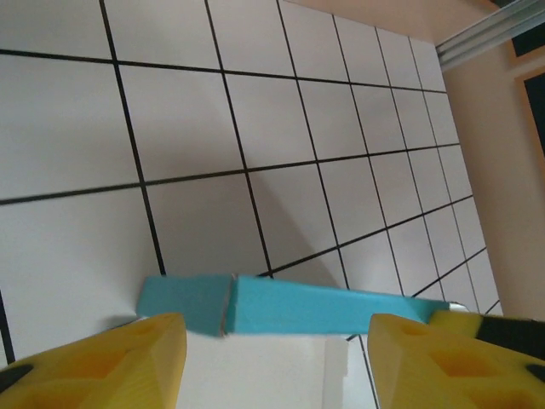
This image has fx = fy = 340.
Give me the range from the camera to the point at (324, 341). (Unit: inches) 13.7 inches.
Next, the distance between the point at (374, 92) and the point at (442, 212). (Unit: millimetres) 226 millimetres.
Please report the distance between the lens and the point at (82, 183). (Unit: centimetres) 23.8 centimetres.
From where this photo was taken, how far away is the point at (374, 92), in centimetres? 48.2 centimetres.
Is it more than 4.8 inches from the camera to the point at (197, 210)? Yes.
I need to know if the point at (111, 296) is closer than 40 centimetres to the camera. Yes.
